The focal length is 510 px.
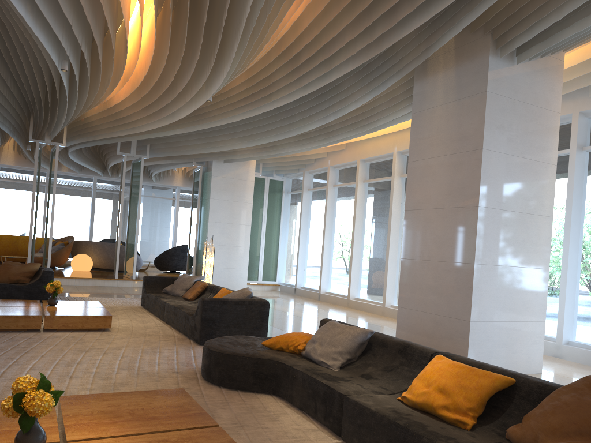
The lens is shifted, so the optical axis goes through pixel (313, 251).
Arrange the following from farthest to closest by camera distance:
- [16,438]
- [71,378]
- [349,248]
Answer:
[349,248] → [71,378] → [16,438]

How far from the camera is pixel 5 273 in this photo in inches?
357

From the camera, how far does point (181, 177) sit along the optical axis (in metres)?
20.7

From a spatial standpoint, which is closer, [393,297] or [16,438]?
[16,438]

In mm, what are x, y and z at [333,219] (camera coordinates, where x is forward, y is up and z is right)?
(13347, 823, 523)

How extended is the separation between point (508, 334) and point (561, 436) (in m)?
3.53

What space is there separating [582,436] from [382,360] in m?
1.86

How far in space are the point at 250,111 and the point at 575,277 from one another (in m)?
5.77

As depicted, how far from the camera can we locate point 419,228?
6351 millimetres

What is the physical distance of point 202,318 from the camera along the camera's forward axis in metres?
6.20

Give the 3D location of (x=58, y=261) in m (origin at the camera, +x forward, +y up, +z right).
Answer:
(14.86, -0.31, -7.41)

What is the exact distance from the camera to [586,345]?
23.2 feet

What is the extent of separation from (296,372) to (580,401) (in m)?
2.09

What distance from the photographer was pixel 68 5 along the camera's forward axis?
5.76 metres

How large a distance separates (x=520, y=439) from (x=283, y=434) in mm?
1515

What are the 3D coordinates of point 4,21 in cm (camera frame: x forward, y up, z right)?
(641, 287, -386)

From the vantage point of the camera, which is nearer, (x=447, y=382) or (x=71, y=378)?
(x=447, y=382)

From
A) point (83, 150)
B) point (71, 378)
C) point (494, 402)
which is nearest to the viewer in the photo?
point (494, 402)

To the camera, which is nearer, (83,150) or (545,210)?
(545,210)

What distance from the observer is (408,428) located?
2.81 meters

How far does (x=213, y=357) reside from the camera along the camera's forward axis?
4505 mm

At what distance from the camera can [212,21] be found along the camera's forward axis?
7.01 meters

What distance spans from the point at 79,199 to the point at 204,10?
49.9 feet
